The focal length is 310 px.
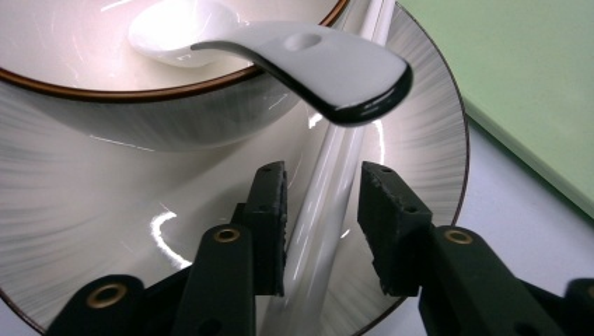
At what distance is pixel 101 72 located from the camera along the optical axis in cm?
11.6

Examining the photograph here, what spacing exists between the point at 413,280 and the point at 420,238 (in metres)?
0.010

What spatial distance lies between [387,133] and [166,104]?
0.330 feet

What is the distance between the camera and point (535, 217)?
0.456ft

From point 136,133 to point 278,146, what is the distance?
0.231 feet

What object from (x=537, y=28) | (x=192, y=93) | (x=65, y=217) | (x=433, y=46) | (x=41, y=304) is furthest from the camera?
(x=537, y=28)

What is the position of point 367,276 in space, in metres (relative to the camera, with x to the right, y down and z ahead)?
(0.024, 0.037, 0.105)

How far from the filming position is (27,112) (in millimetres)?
116

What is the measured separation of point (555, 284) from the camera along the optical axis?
0.128m

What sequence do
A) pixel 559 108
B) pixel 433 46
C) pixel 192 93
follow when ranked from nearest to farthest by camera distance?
pixel 192 93
pixel 433 46
pixel 559 108

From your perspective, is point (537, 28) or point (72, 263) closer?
point (72, 263)

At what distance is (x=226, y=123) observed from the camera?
0.258 ft

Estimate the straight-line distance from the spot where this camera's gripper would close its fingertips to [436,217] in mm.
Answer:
41

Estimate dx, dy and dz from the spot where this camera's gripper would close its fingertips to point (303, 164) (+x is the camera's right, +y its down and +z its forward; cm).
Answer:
(-0.7, -0.9, 2.1)

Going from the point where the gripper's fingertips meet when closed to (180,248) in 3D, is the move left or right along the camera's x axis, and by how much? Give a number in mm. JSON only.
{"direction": "left", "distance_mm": 55}

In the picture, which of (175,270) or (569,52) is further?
(569,52)

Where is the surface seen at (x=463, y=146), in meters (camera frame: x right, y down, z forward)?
(0.063, -0.008, 0.115)

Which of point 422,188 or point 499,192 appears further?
point 499,192

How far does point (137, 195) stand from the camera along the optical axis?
0.122 meters

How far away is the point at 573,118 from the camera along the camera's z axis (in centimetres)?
15.9

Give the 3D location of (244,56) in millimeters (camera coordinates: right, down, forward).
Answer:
(-11, -24, 65)

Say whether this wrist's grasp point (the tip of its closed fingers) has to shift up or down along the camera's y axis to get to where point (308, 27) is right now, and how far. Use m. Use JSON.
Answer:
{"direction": "up", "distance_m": 0.036}

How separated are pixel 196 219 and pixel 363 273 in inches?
2.67

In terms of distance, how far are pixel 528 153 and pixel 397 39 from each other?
81mm

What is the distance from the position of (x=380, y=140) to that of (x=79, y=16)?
0.423 ft

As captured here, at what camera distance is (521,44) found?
17.8 cm

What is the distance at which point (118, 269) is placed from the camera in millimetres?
107
